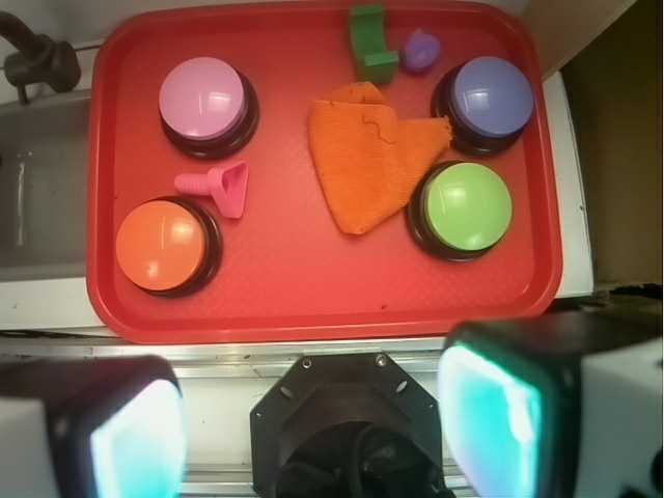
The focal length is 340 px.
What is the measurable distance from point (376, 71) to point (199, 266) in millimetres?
223

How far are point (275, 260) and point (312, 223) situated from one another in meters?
0.046

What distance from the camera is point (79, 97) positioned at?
0.312m

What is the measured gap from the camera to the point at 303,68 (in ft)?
1.019

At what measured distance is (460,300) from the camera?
0.972 ft

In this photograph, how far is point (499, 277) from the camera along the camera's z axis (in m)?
0.299

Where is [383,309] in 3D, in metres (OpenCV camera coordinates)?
(0.058, 0.048, 0.295)

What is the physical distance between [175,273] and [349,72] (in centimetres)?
23.5

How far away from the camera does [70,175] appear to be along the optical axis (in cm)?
30.7

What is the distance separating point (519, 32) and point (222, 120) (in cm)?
29.0

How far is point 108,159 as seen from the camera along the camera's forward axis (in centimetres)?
29.8

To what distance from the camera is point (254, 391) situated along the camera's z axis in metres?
0.291

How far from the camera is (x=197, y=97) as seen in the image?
0.277 metres

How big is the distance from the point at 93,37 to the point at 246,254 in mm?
275

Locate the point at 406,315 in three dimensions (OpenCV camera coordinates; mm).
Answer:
(77, 53, 290)

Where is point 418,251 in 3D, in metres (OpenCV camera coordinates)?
(0.090, -0.002, 0.299)

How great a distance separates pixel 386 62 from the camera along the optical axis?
28.6cm

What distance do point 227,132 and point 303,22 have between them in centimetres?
13.4
